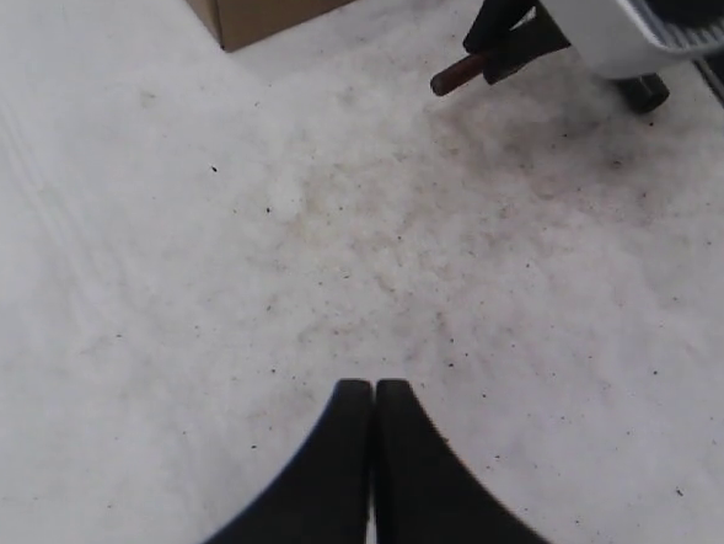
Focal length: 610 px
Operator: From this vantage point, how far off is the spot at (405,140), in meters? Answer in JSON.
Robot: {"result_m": 0.294}
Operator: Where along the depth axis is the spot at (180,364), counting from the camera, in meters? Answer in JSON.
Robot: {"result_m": 0.241}
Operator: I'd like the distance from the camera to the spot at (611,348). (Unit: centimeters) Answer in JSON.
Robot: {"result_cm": 25.5}
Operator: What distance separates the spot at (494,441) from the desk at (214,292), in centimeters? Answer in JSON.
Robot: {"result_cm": 12.7}
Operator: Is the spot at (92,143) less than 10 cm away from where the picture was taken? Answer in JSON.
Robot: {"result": false}
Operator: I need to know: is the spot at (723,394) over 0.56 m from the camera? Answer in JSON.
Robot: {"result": false}
